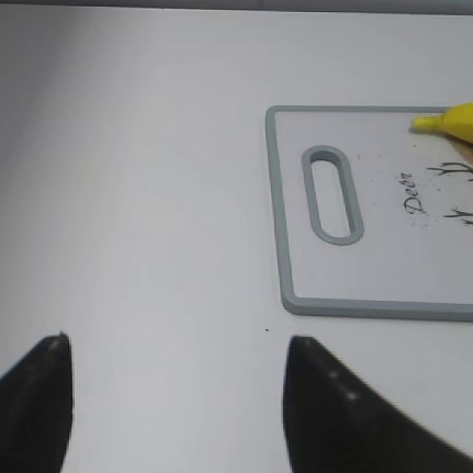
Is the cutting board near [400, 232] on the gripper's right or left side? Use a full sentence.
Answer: To grasp the cutting board near [400, 232], the jaws have to slide right.
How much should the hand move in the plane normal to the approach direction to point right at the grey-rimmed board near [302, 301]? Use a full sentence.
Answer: In gripper coordinates, pointing the fingers straight at the grey-rimmed board near [302, 301] calls for a shift of 0.093m to the right and 0.108m down.
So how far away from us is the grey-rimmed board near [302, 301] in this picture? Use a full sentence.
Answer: The depth at the grey-rimmed board near [302, 301] is 0.385m.
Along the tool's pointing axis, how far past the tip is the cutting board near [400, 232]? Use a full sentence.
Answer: Ignoring sideways offset, the cutting board near [400, 232] is ahead of the fingertips along the approach axis by 0.296m.
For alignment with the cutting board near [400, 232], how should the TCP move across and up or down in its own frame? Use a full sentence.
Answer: The alignment correction needed for the cutting board near [400, 232] in the gripper's own frame is 0.177m to the right and 0.074m down.
